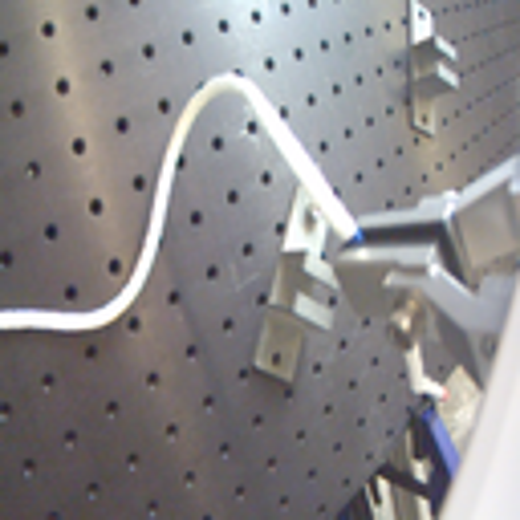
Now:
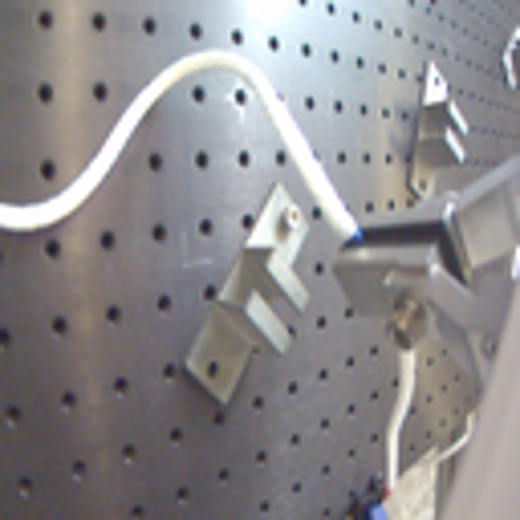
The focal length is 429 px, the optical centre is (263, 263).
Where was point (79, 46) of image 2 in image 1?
[111, 154]
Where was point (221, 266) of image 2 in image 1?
[266, 274]
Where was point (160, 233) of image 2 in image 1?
[213, 272]
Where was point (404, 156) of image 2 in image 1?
[403, 100]
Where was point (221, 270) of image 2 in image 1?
[267, 277]
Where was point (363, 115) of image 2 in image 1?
[359, 85]
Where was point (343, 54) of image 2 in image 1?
[331, 39]
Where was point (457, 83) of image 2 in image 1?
[439, 5]
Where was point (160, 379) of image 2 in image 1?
[237, 384]
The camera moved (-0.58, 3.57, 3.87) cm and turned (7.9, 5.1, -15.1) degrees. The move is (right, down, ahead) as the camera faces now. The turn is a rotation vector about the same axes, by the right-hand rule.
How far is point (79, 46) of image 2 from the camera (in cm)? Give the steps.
Match in image 1: (111, 154)
Lens distortion: too large to triangulate
Depth by eye ≈ 16.4 cm
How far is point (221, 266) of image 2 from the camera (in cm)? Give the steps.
Match in image 1: (266, 274)
Lens distortion: small
Corrected for the turn = (266, 274) rotated by (-7.9, -5.1, 15.1) degrees = (217, 329)
Disparity in y = 329 - 266 = 63 px
Pixels from centre = 329 - 263 = 66 px
Depth = (focal length × move down - pixels from centre × move ahead) / disparity = (429 × 3.57 - 66 × 3.87) / 63 = (1531.53 - 255.42) / 63 = 1276.11 / 63 = 20.3 cm
